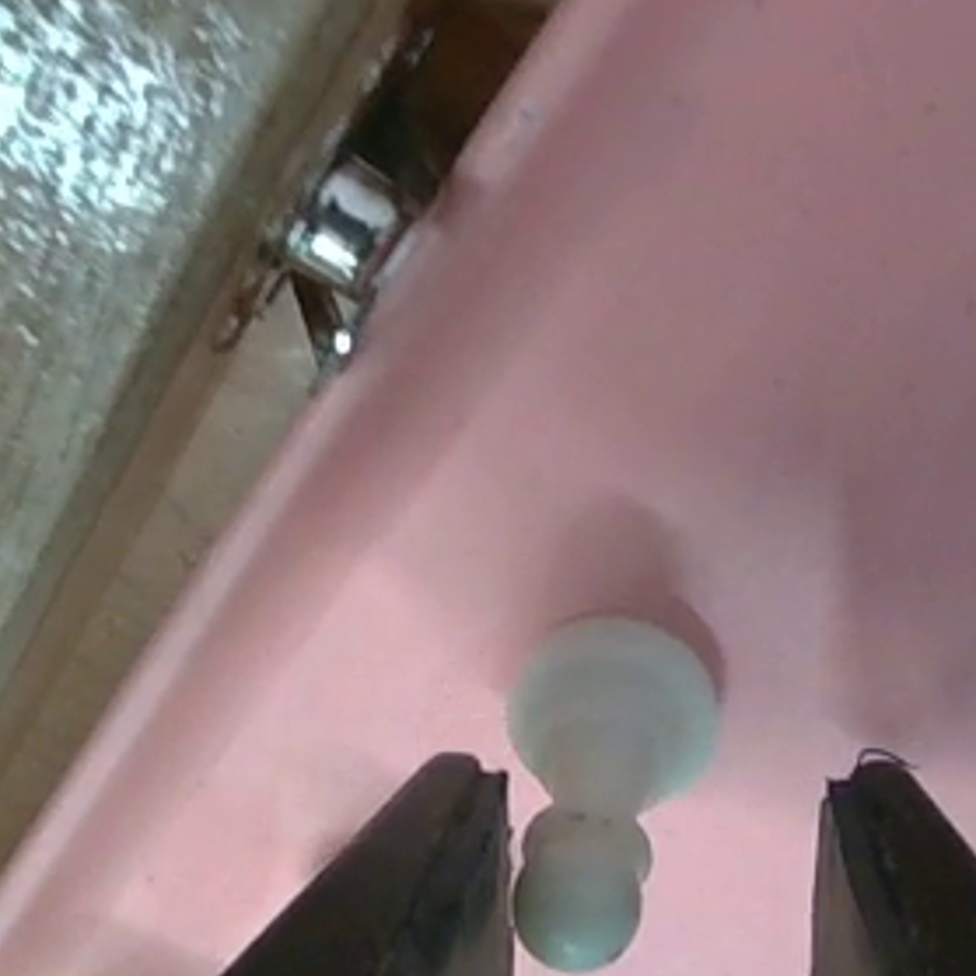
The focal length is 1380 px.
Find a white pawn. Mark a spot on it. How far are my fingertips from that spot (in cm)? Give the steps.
Where the fingertips would meet: at (674, 837), depth ≈ 9.5 cm
White pawn: at (613, 711), depth ≈ 9.9 cm
Forward = object depth − fingertip depth = 9.9 − 9.5 = 0.4 cm
Right of the fingertips ≈ -0.4 cm
Down from the fingertips ≈ -0.8 cm
Total distance = √(forward² + right² + down²) = √(0.4² + (-0.4)² + (-0.8)²) = 1.0 cm
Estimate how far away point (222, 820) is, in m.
0.115
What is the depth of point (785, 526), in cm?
9.6
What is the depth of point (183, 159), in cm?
6.7
